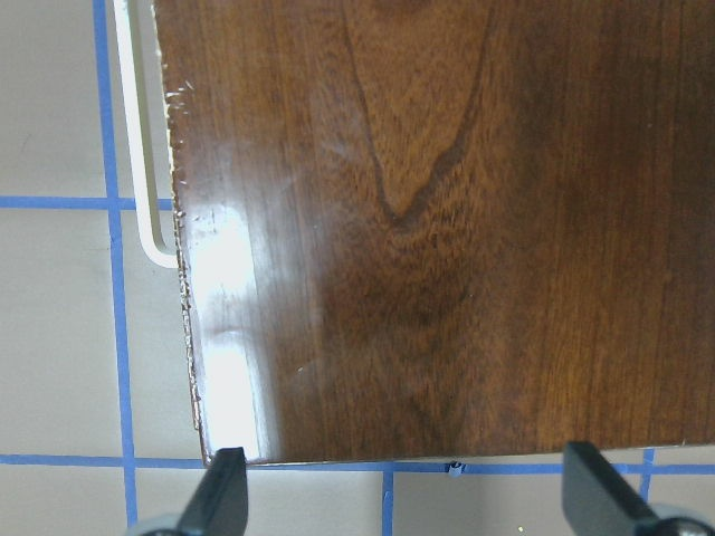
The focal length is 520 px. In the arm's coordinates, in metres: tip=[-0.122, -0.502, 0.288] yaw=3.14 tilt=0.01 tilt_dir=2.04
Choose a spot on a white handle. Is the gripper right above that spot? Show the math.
White handle: pixel (158, 251)
Spot straight below the gripper: (387, 371)
Error right in the picture ≈ -0.124 m
Error up in the picture ≈ 0.054 m
Picture right, in the arm's axes = (cos(yaw), sin(yaw)) = (cos(3.14), sin(3.14)) = (-1.000, 0.002)
Picture up, in the arm's axes = (-sin(yaw), cos(yaw)) = (-0.002, -1.000)
Move = error right × picture right + error up × picture up = -0.124 × (-1.000, 0.002) + 0.054 × (-0.002, -1.000) = (0.124, -0.054) m
New position = tip + move = (-0.122, -0.502) + (0.124, -0.054) = (0.002, -0.556) m
Length of the move = √(0.124² + (-0.054)²) = 0.135 m
Lined up (within 0.02 m)? 0.135 ≥ 0.02, so no
